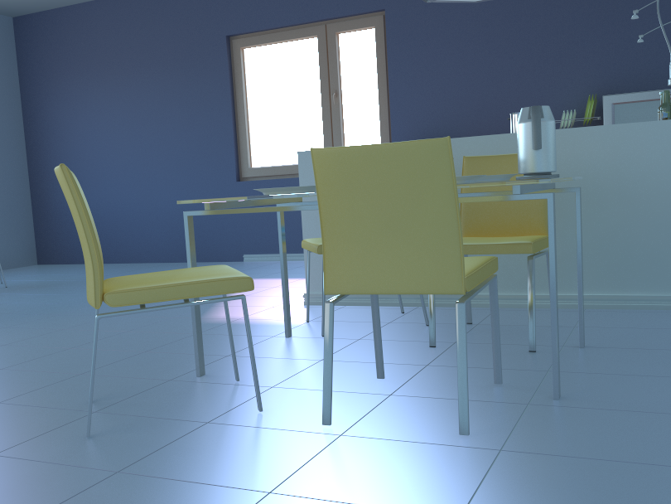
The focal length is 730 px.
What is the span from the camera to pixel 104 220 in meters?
7.18

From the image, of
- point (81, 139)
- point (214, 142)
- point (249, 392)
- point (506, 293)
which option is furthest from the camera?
point (81, 139)

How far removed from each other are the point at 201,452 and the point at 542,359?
122 centimetres

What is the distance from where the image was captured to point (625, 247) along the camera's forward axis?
10.5 feet

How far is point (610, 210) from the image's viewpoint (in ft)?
10.5

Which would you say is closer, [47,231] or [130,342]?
[130,342]

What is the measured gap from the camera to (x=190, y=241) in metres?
2.41

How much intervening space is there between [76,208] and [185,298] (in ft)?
1.17

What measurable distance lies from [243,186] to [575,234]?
148 inches

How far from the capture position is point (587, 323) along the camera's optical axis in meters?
2.95

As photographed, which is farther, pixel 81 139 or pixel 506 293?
pixel 81 139

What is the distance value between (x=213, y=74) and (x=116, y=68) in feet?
3.55

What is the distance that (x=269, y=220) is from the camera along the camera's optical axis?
253 inches

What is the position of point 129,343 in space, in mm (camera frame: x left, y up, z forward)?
(871, -387, 3097)

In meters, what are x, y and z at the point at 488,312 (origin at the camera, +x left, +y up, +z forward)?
(-0.69, -0.27, 3.34)

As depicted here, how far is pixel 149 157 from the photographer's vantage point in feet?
22.6

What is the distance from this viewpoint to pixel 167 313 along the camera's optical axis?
3.84 meters

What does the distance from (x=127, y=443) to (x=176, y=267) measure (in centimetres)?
470

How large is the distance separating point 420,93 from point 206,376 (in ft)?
12.7

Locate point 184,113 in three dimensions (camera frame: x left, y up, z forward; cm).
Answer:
(137, 126, 667)

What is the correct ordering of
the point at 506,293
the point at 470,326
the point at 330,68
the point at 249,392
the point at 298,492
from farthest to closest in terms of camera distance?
the point at 330,68 → the point at 506,293 → the point at 470,326 → the point at 249,392 → the point at 298,492

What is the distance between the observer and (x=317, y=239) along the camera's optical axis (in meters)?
3.22
